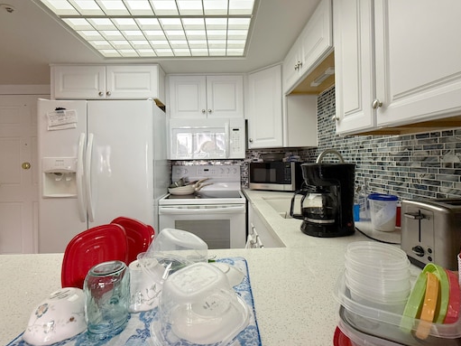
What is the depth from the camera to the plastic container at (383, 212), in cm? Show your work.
Edges: (383, 193), (383, 231)
Physical size across the line of sight ≈ 17.4 cm
Apparent size = 231 - 193 = 38 px
Focal length ≈ 240 px
Depth = focal length × physical size / apparent size = 240 × 17.4 / 38 = 109.9 cm
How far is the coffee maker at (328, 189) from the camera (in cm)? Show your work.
Edges: (325, 149), (325, 237)
Physical size across the line of sight ≈ 39.5 cm
Apparent size = 237 - 149 = 88 px
Depth = focal length × physical size / apparent size = 240 × 39.5 / 88 = 107.7 cm
